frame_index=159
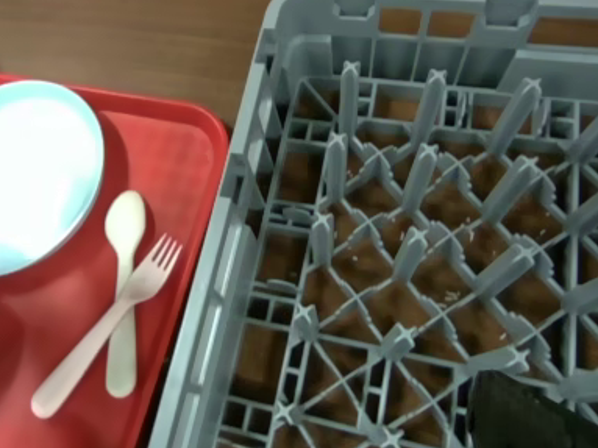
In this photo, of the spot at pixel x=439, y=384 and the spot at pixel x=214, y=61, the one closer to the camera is the spot at pixel x=439, y=384.
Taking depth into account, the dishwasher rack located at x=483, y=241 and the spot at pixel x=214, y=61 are 26.7 cm apart.
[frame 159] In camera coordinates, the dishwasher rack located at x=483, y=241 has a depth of 36.4 cm.
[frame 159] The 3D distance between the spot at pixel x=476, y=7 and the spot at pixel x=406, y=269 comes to 17.0 cm.
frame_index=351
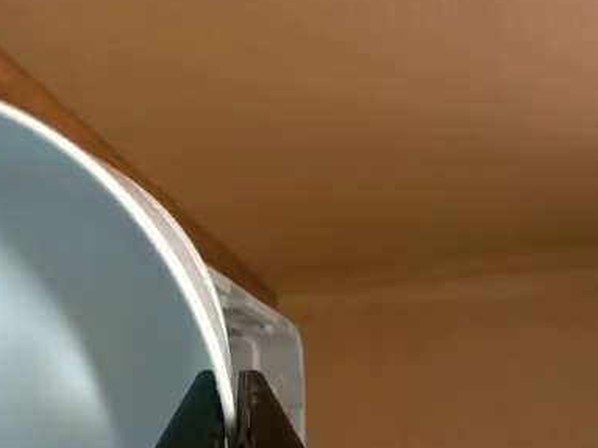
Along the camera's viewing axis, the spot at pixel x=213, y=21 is 28.3 cm out.
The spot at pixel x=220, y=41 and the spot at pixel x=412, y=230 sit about 31.7 cm from each other.
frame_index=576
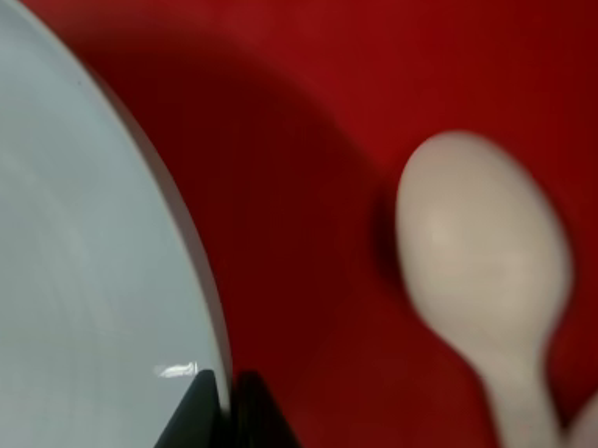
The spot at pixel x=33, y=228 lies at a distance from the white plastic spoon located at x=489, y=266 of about 11.1 cm.
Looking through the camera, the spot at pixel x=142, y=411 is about 12.0 cm away.
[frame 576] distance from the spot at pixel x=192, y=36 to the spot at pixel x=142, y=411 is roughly 9.3 cm
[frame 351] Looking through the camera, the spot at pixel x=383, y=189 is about 46.3 cm away.
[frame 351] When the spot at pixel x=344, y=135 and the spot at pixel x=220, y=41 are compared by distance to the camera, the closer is the spot at pixel x=220, y=41.
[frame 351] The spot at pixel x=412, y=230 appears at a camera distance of 54.5 cm.
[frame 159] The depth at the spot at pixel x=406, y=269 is 32.5 cm.
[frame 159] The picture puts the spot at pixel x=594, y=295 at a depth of 32.1 cm.
